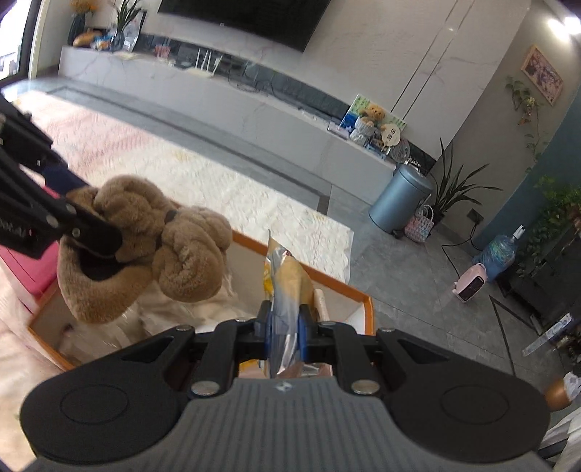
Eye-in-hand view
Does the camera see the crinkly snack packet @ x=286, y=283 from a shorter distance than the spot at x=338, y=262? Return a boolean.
True
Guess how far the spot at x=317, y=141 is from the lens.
160.5 cm.
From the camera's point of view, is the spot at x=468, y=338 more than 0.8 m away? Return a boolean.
True
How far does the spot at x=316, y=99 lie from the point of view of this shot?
167.3 cm.
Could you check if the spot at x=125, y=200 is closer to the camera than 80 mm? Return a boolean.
False
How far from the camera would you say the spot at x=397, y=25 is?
120.5 cm.
